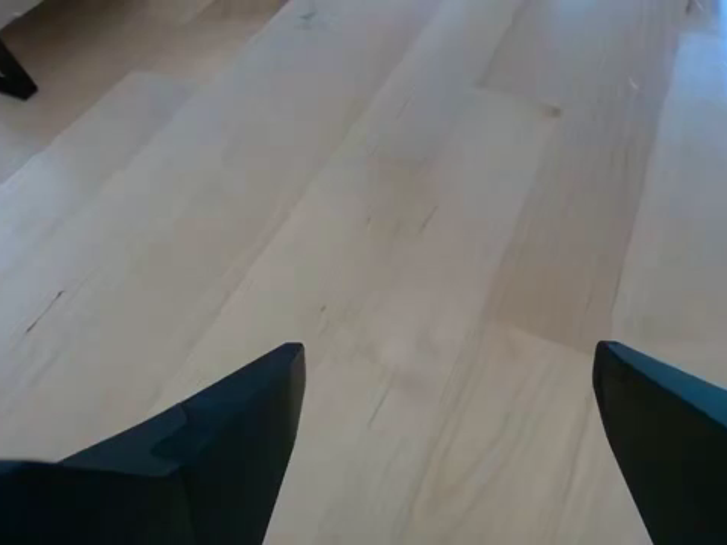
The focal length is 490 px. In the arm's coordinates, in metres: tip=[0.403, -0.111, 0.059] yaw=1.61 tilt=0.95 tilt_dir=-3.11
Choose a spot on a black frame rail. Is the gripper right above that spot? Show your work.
Black frame rail: at (12, 82)
Going straight down, the gripper lands at: (424, 446)
Gap right in the picture ≈ -0.214 m
Gap up in the picture ≈ 0.186 m
Picture right, in the arm's axes = (cos(yaw), sin(yaw)) = (cos(1.61), sin(1.61)) = (-0.039, 0.999)
Picture up, in the arm's axes = (-sin(yaw), cos(yaw)) = (-0.999, -0.039)
Move = gap right · picture right + gap up · picture up = -0.214 · (-0.039, 0.999) + 0.186 · (-0.999, -0.039) = (-0.177, -0.221) m
Goal = tip + move = (0.403, -0.111) + (-0.177, -0.221) = (0.226, -0.332) m
Length of the move = √((-0.177)² + (-0.221)²) = 0.283 m
Lined up (within 0.02 m)? 0.283 ≥ 0.02, so no
